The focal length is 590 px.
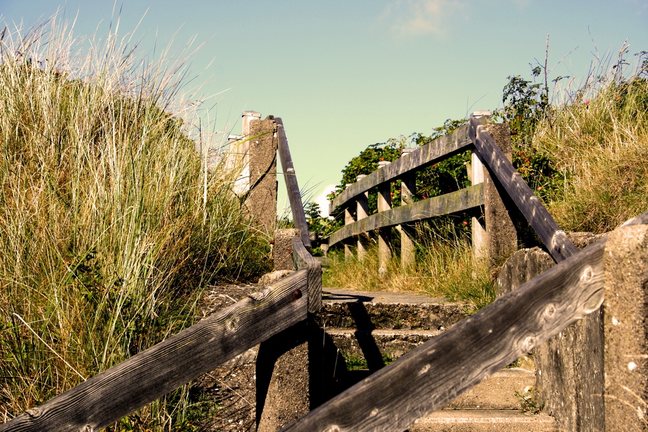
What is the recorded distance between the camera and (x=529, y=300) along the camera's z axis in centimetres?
194

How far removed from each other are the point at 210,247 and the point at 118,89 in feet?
5.62

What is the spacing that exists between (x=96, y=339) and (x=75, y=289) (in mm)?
294

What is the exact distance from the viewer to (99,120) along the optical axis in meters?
4.70

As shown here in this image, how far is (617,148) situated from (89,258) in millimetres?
4741

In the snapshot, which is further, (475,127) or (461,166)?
(461,166)

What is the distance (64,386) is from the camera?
277 centimetres

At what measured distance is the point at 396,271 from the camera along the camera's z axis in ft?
19.5

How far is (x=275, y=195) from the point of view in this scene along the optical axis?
17.1 ft

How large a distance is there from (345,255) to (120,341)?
601 cm

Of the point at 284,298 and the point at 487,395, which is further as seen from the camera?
the point at 487,395

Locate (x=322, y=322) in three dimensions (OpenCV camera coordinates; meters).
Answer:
(-0.01, 0.77, 4.23)

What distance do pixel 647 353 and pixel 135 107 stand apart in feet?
13.1

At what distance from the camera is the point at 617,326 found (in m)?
1.93

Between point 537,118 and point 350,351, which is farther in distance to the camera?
point 537,118

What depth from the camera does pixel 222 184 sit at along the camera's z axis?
4590 mm

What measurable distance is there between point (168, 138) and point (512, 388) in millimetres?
3066

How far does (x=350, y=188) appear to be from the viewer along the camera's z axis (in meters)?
8.10

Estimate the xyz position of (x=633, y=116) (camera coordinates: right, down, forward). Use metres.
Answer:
(3.70, -1.19, 7.05)

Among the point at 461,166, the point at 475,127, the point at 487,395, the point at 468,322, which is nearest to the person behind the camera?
the point at 468,322

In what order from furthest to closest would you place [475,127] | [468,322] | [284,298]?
[475,127] → [284,298] → [468,322]

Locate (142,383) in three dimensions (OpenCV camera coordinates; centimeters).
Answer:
(-70, 65, 227)

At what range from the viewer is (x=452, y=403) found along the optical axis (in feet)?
11.6
